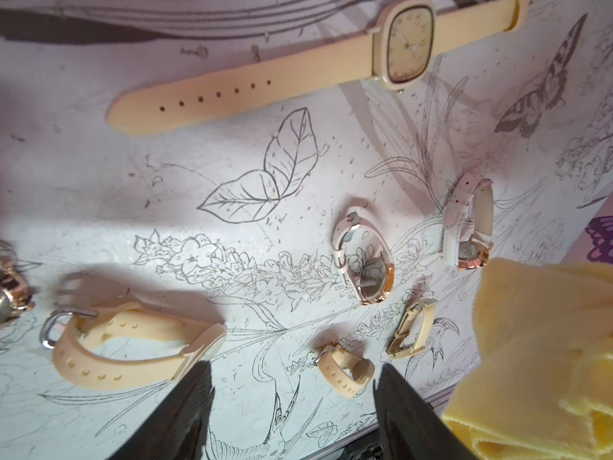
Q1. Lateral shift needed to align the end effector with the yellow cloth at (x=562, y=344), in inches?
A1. 4.4 inches to the right

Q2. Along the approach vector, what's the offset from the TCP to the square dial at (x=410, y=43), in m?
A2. Approx. 0.088 meters

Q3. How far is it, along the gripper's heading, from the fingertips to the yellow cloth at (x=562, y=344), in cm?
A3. Approx. 1.5 centimeters

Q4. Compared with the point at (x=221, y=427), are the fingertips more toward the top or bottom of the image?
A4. Top

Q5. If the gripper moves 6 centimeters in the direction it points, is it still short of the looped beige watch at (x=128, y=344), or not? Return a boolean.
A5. False

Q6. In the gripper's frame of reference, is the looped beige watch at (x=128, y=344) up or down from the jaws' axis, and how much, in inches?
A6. 0.9 inches down

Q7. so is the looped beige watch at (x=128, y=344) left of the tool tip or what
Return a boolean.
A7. True

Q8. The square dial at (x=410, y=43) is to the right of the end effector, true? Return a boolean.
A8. True

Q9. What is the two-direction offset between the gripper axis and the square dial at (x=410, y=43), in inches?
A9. 2.2 inches to the right and 4.2 inches up

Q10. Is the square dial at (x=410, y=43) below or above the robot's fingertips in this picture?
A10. Above

